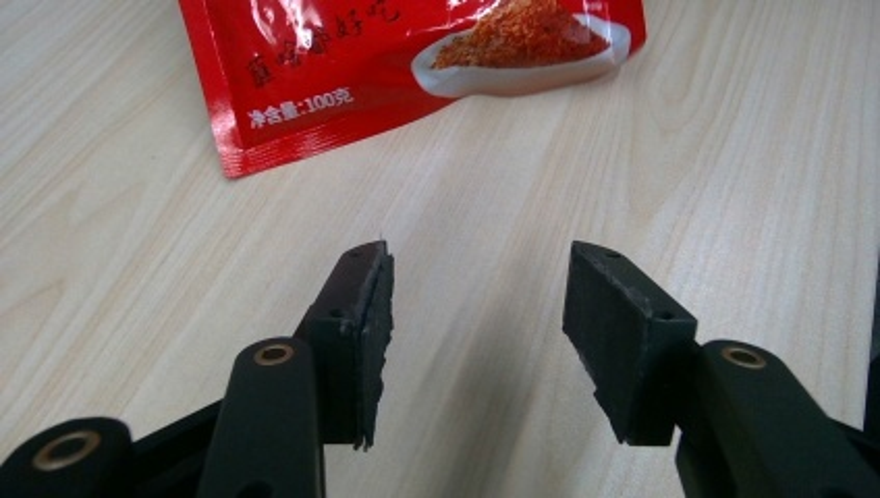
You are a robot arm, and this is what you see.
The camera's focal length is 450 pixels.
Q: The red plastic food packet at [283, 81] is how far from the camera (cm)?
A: Roughly 16.0 cm
